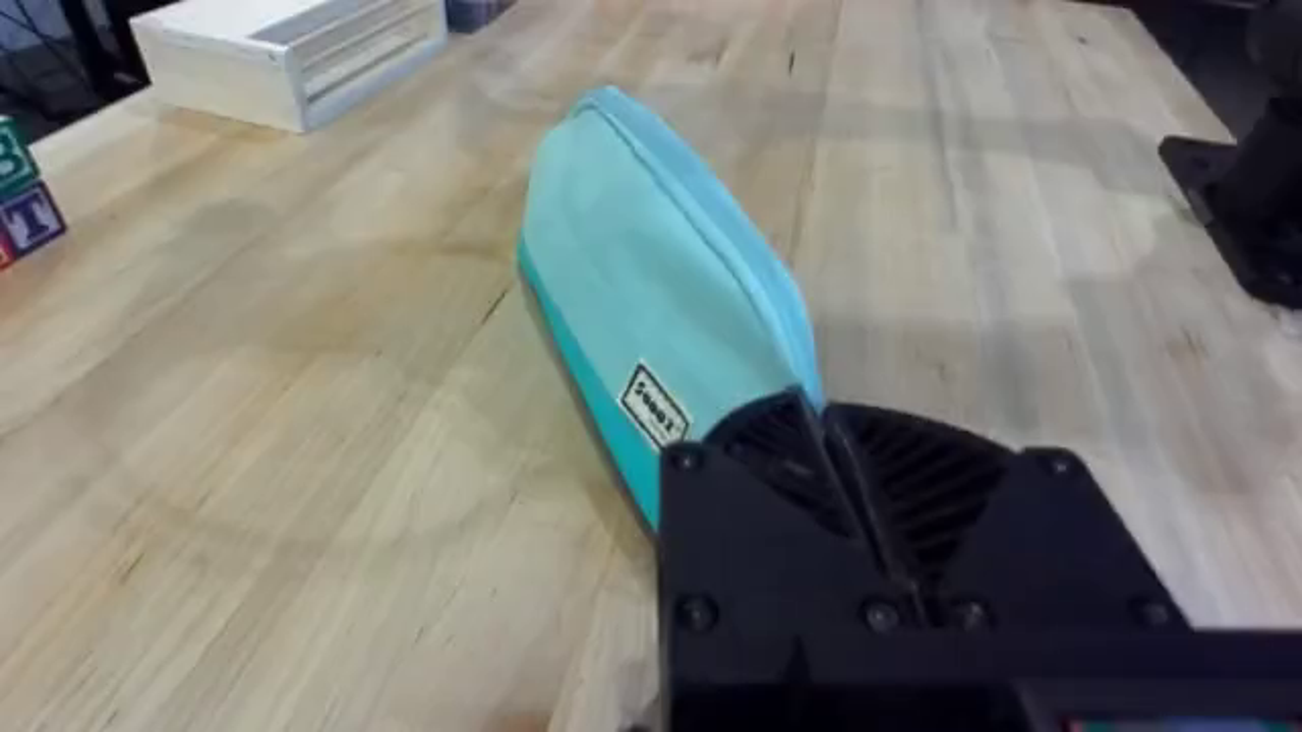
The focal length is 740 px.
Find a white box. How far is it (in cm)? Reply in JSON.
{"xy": [269, 62], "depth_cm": 47.9}
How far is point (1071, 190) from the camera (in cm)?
55.9
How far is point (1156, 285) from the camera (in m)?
0.453
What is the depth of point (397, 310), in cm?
36.6
